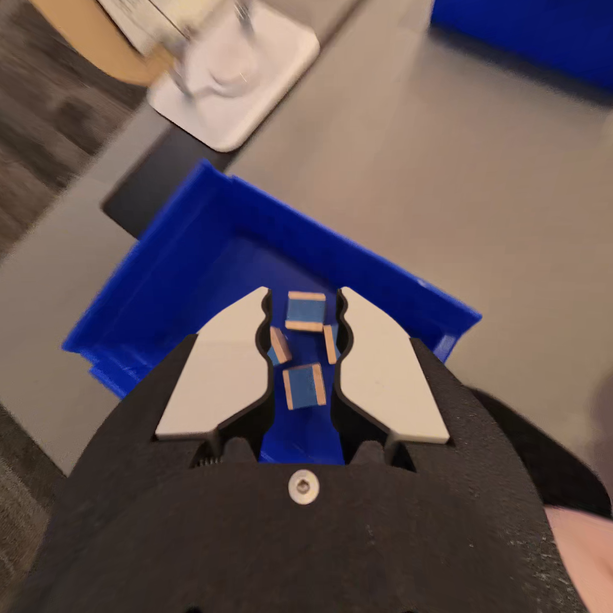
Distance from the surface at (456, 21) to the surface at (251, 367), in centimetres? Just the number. 52.4
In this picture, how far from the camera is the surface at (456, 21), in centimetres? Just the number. 34.3
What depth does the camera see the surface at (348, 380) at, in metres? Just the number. 0.077
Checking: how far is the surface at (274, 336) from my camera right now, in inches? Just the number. 10.6
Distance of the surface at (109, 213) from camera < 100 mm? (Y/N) N.
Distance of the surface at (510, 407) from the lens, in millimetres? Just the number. 274
